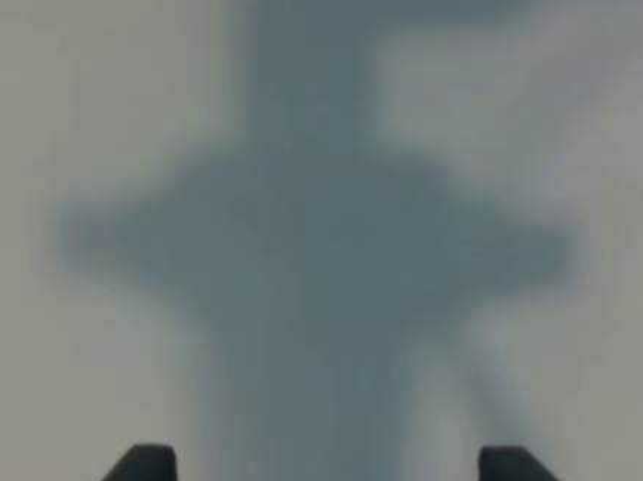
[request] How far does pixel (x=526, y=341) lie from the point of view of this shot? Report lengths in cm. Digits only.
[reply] 32.3
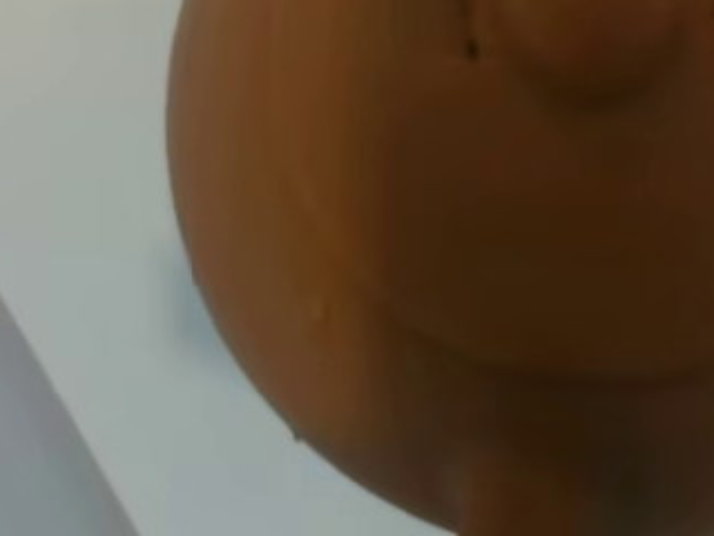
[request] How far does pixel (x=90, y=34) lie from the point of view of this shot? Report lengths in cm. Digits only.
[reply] 29.5
